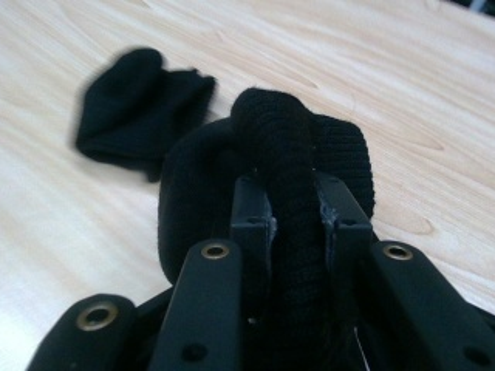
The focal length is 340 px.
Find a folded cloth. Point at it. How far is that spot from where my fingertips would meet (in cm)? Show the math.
Where the fingertips would meet: at (279, 204), depth: about 11.2 cm
Folded cloth: at (141, 108), depth: about 20.2 cm
Ahead = object depth - fingertip depth = 20.2 - 11.2 = 9.0 cm
Right of the fingertips: about -7.6 cm
Down from the fingertips: about -5.2 cm
Total distance = sqrt(ahead^2 + right^2 + down^2) = sqrt(9.0^2 + (-7.6)^2 + (-5.2)^2) = 12.9 cm
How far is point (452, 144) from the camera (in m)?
0.231
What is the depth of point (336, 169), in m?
0.103
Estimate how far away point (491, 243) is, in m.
0.190
